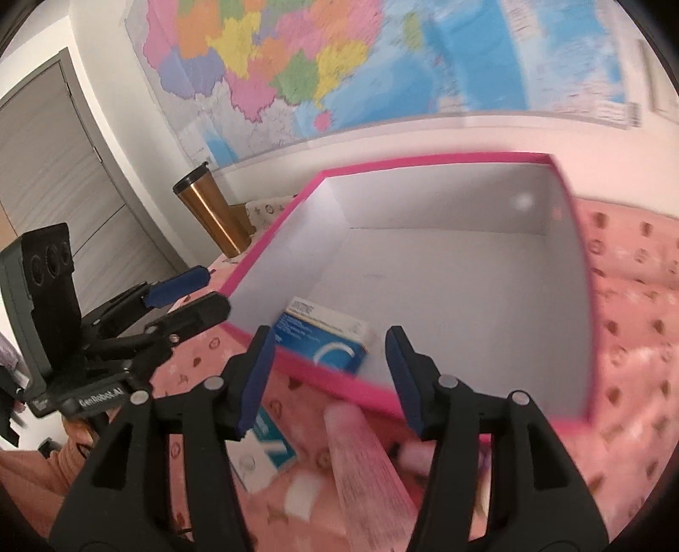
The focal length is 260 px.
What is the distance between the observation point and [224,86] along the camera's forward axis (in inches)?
14.51

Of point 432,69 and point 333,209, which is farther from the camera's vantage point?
point 333,209

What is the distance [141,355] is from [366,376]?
191 millimetres

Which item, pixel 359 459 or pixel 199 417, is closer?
pixel 199 417

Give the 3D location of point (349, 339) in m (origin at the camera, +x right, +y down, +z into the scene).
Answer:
(0.019, 0.067, 0.233)

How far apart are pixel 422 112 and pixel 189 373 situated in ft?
1.51

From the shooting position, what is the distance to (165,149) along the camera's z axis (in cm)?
68.9

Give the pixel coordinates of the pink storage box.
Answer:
(572,263)

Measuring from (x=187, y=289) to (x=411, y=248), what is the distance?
25.8 centimetres

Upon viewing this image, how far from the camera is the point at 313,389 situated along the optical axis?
0.24m

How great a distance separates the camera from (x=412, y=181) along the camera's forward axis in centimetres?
28.6

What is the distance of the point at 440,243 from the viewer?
30.3 cm

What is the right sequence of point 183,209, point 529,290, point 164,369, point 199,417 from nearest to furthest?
1. point 199,417
2. point 529,290
3. point 164,369
4. point 183,209

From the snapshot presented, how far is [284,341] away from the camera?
0.867 feet

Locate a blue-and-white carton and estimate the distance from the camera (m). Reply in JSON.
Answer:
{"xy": [326, 339], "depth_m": 0.243}

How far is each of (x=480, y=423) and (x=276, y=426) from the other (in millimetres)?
199

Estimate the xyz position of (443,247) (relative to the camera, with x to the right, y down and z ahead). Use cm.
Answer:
(13.9, -2.3, 29.7)

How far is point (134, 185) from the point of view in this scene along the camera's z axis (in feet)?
3.46

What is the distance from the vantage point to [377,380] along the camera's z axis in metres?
0.22
